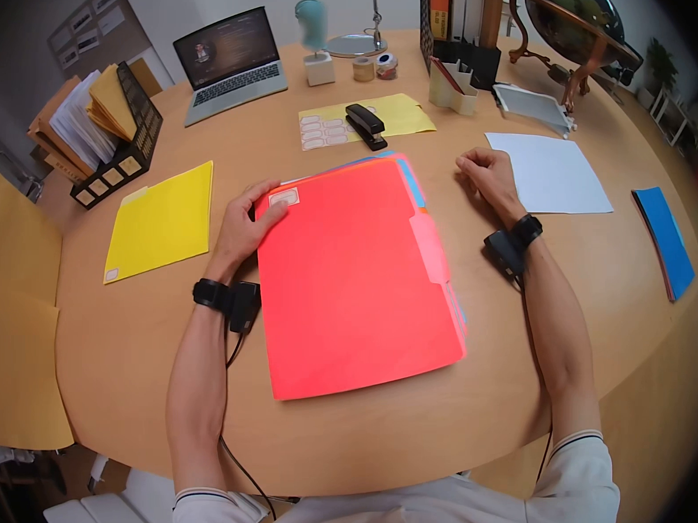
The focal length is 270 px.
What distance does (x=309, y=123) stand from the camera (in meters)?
0.518

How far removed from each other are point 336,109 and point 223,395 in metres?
0.582

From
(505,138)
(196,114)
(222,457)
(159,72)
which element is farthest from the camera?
(159,72)

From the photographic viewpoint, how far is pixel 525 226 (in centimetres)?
33.0

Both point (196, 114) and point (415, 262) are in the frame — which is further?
point (196, 114)

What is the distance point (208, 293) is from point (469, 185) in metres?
0.441

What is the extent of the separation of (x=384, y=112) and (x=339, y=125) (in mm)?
100

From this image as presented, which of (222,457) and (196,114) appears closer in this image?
(222,457)

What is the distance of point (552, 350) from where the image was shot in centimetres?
27.3

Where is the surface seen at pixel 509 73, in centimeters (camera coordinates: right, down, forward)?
(51.4, -57.2, 58.6)

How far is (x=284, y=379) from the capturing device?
11.58 inches

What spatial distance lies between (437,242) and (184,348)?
354mm

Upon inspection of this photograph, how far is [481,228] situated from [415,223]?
12.4cm

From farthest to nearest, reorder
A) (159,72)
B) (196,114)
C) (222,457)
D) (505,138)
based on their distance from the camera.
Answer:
(159,72)
(196,114)
(505,138)
(222,457)

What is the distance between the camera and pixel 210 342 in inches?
12.22

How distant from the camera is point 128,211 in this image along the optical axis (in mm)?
463

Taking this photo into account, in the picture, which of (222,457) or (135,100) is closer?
(222,457)

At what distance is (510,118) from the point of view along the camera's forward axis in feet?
1.648

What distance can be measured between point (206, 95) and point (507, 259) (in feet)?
2.826

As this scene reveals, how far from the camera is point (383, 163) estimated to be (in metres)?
0.393

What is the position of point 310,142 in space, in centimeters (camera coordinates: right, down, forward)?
(-7.2, -23.2, 49.4)

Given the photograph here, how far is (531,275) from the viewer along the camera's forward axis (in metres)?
0.321

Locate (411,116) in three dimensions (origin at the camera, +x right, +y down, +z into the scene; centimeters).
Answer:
(13.5, -30.1, 50.2)
